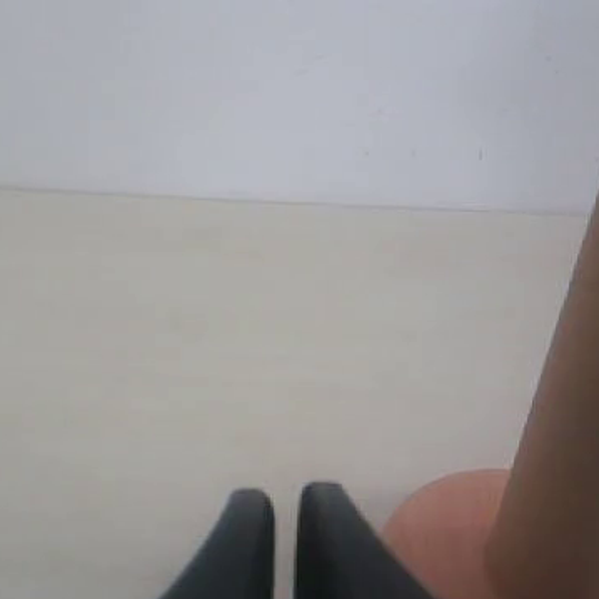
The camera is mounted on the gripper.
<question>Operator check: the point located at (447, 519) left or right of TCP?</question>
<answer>Right</answer>
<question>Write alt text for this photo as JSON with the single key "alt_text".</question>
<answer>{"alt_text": "A gripper's view of a pale, mostly empty surface below a white background, with a pink rounded object and a tall brown shape at the lower right."}</answer>
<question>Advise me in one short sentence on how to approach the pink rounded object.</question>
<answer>Move right and approach slowly, keeping clear of the tall brown shape that partly covers it.</answer>
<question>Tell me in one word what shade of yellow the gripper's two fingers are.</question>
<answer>Black</answer>
